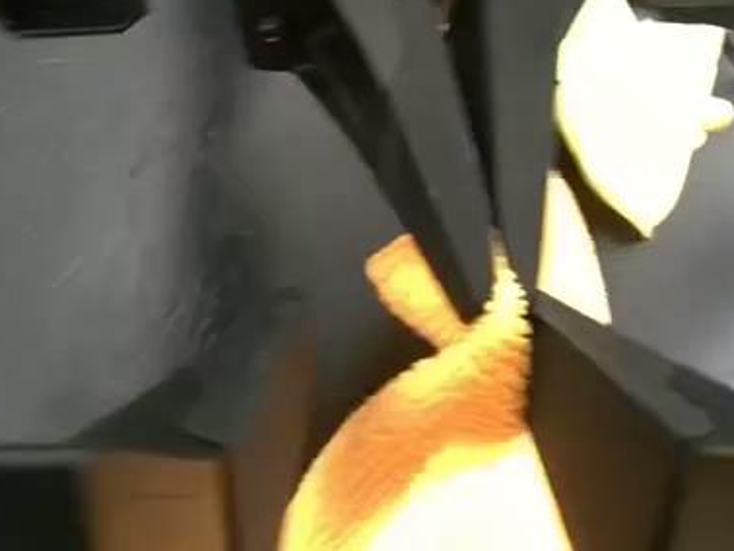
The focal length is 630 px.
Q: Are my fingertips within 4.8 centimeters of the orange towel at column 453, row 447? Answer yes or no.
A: yes
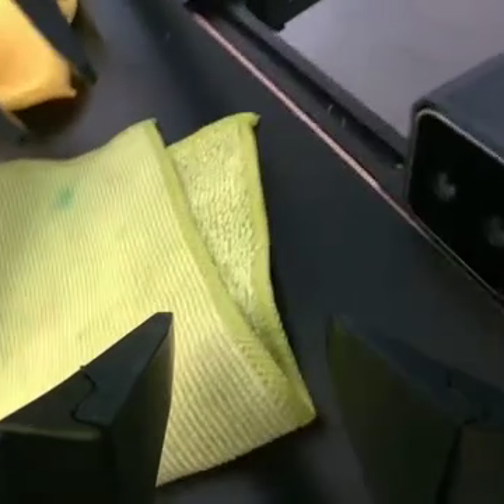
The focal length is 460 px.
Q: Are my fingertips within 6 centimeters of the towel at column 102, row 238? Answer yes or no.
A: no
